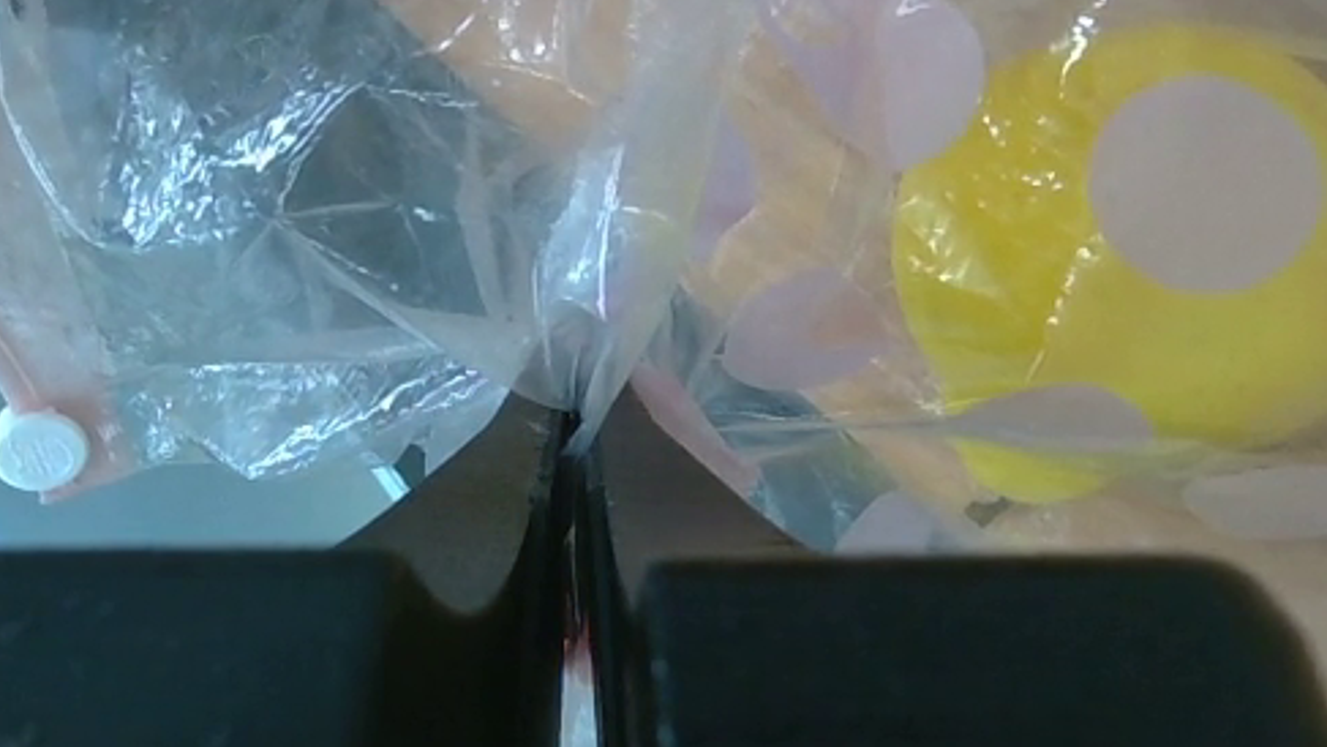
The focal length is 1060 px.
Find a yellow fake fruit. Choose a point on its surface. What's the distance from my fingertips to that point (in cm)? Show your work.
Where the fingertips would meet: at (577, 363), depth: about 14.9 cm
Yellow fake fruit: at (1053, 238), depth: about 15.6 cm
Ahead = object depth - fingertip depth = 15.6 - 14.9 = 0.7 cm
Right of the fingertips: about 7.1 cm
Down from the fingertips: about -1.7 cm
Straight-line distance = sqrt(ahead^2 + right^2 + down^2) = sqrt(0.7^2 + 7.1^2 + (-1.7)^2) = 7.3 cm
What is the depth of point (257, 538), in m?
0.440
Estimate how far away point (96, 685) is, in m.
0.031
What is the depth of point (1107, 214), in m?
0.151
